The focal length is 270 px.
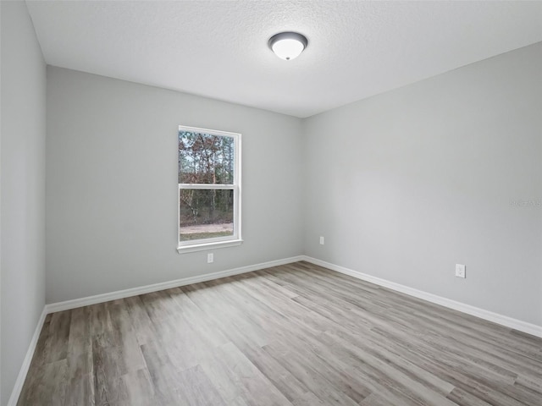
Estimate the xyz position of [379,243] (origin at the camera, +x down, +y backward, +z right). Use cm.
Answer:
(53, -360, 143)

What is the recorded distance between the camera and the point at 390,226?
3477 millimetres

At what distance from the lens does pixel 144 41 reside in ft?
7.71

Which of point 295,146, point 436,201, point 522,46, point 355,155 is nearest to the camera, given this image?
point 522,46

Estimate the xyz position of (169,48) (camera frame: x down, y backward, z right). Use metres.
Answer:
(-1.39, -2.46, -0.91)

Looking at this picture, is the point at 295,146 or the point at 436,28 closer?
the point at 436,28

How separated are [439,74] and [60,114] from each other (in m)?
4.00

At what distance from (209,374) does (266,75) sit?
2854mm

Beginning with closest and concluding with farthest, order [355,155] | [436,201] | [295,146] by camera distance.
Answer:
[436,201]
[355,155]
[295,146]

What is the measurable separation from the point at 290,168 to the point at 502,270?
3.04 metres

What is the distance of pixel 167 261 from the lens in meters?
3.45

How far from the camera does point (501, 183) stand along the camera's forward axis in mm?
2559

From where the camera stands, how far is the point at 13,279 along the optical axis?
5.25 feet

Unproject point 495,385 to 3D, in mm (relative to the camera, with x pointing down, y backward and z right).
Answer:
(1164, -1745, 1434)

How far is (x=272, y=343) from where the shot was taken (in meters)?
2.22

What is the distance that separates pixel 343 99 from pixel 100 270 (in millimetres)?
3694

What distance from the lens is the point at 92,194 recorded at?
296 cm

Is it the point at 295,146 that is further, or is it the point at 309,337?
the point at 295,146

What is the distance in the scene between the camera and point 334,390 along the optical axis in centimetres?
170

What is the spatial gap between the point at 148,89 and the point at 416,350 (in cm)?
380

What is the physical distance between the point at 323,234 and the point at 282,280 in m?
1.11

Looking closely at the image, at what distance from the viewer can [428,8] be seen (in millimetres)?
1921

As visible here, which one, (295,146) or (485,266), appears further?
(295,146)
